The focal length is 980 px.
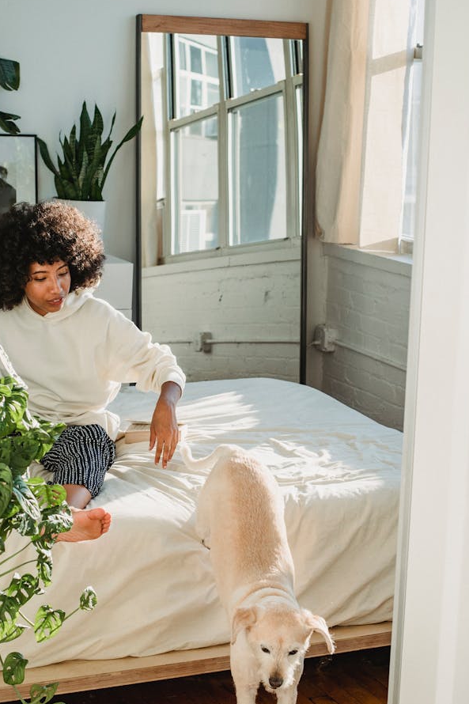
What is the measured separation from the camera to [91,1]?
4236 millimetres

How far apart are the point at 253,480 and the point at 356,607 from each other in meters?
0.45

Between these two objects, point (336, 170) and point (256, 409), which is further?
point (336, 170)

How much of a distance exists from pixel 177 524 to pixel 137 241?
2.20 m

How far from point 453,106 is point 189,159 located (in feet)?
10.5

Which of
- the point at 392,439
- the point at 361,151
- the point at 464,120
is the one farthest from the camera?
the point at 361,151

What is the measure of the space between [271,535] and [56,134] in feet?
8.38

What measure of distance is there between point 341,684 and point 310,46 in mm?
2976

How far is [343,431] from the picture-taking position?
311 cm

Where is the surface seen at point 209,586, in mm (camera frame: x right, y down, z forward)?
(-60, 570, 2380)

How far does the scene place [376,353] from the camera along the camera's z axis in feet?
14.0

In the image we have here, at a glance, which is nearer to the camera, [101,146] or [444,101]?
[444,101]

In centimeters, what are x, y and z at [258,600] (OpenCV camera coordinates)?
(5, 52, 207)

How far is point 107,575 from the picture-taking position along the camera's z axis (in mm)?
2286

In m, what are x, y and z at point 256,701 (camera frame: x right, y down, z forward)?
(0.06, 0.91, 2.55)

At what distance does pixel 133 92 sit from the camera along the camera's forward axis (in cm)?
434

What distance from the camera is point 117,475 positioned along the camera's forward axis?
2686mm

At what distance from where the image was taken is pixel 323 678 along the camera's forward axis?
2.70 m

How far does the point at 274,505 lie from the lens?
236cm

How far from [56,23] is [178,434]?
7.92ft

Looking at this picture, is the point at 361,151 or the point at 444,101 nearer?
the point at 444,101

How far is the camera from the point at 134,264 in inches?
173

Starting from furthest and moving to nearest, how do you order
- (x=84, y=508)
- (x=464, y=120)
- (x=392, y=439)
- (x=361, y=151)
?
(x=361, y=151)
(x=392, y=439)
(x=84, y=508)
(x=464, y=120)
